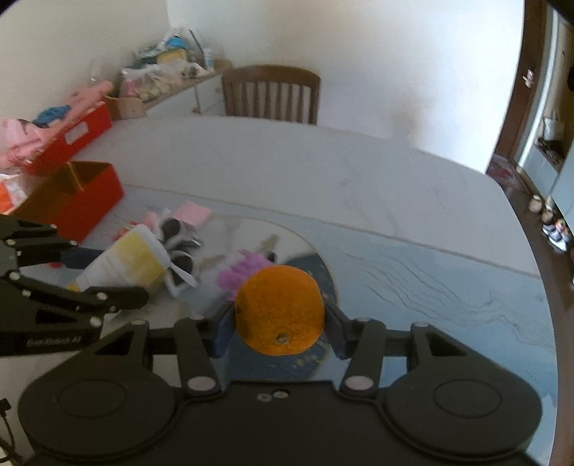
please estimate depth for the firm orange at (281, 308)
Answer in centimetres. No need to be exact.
Its depth is about 12 cm.
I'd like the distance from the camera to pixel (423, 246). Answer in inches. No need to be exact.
Approximately 12 in.
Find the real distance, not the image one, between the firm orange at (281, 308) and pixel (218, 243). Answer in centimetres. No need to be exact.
Somewhere around 21 cm.
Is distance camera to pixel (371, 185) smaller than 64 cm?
yes
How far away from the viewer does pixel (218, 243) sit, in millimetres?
Its depth is about 314 mm.
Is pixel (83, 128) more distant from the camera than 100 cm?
no
